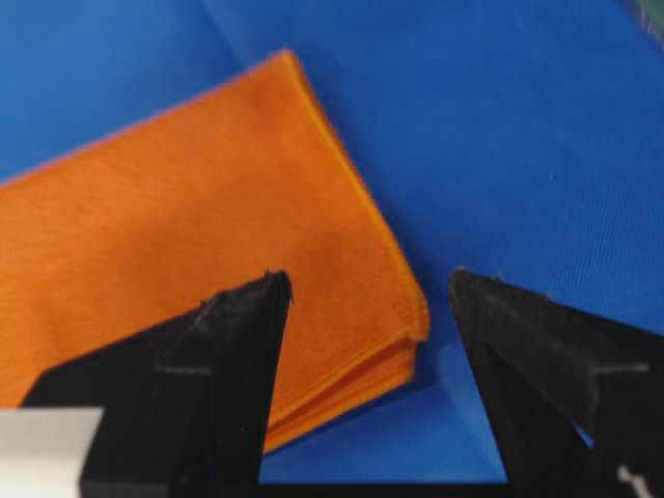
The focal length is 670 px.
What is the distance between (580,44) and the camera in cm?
30.5

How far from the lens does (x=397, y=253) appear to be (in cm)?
26.2

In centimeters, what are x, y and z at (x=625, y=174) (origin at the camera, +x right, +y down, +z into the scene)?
(12.2, -3.4, 27.6)

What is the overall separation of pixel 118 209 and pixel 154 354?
0.652ft

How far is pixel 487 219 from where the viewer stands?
0.273 meters

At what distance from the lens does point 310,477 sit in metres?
0.242

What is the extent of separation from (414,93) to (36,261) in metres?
0.175

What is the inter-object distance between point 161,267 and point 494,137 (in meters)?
0.150

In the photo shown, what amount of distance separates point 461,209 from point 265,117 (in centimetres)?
9.3

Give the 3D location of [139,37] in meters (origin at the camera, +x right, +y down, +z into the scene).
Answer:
(-0.091, -0.107, 0.325)

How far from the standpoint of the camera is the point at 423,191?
0.280m

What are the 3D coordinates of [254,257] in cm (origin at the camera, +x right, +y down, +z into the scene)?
(-2.9, 0.0, 27.0)

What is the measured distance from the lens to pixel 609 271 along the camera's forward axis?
0.260 meters

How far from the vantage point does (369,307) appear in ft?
0.838

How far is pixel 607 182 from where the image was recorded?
0.275 metres

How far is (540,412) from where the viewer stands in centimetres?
12.6

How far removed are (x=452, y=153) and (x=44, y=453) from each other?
23.9 centimetres

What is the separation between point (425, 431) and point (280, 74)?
0.164 meters
